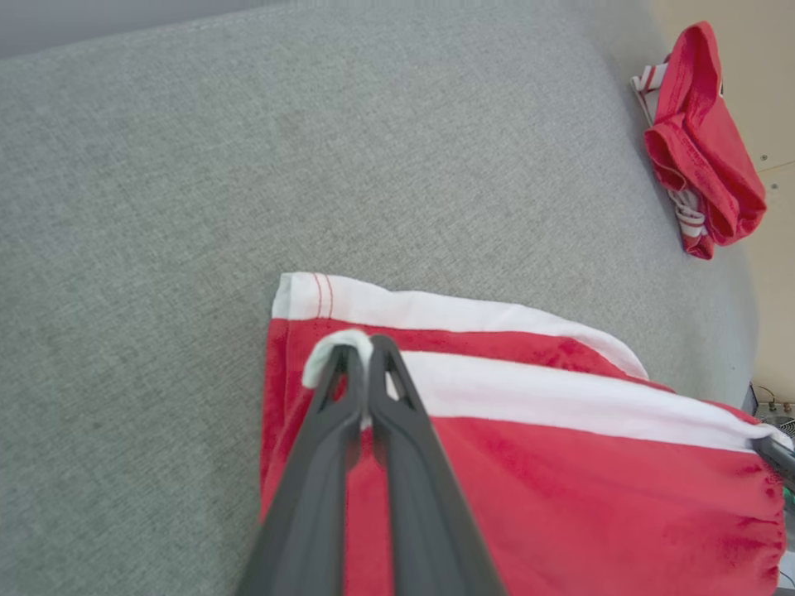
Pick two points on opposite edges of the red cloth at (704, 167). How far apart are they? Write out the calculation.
Physical size ≈ 16.1 cm
Edge pixels: (669, 57), (729, 243)
Apparent size = √((729 − 669)² + (243 − 57)²) = 195 px
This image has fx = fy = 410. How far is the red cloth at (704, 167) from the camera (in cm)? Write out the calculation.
Distance = focal length × physical size ÷ apparent size = 410 × 16.1 ÷ 195 = 33.9 cm
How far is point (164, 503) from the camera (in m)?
0.129
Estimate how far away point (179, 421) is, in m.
0.137
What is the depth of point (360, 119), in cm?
20.3
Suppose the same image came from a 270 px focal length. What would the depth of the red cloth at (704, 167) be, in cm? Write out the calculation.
Distance = focal length × physical size ÷ apparent size = 270 × 16.1 ÷ 195 = 22.3 cm
